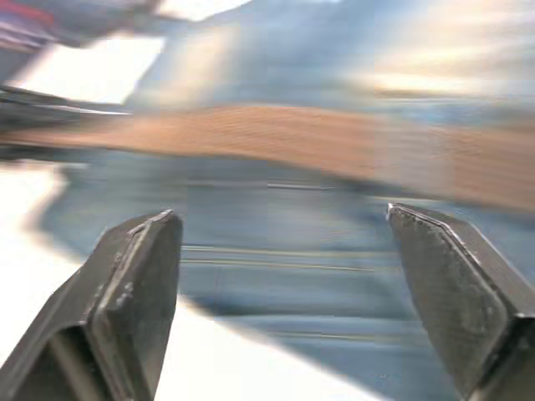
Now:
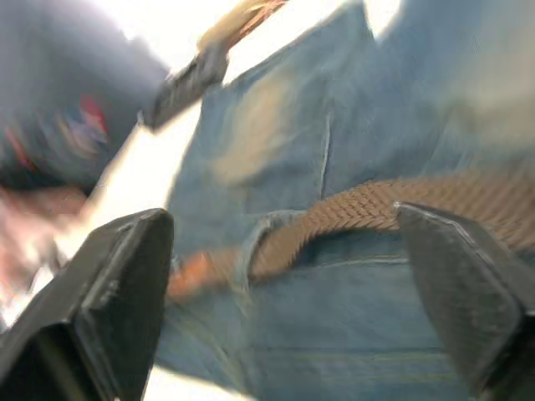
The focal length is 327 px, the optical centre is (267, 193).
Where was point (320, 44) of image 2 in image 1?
out of view
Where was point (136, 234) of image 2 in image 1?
on the gripper
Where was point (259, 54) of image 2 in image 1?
out of view
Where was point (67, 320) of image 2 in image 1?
on the gripper
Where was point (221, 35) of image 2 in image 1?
out of view
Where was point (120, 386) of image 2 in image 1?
on the gripper
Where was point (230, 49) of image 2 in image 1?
out of view
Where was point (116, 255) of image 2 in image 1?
on the gripper
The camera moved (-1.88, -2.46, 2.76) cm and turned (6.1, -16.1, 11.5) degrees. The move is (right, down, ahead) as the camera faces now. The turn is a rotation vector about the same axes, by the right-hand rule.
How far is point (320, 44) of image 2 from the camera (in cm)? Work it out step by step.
In image 1: out of view, so can't triangulate
Depth by eye ≈ 34.5 cm
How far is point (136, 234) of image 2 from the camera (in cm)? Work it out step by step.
In image 1: it moves with the camera, so can't triangulate
Depth by eye ≈ 7.3 cm
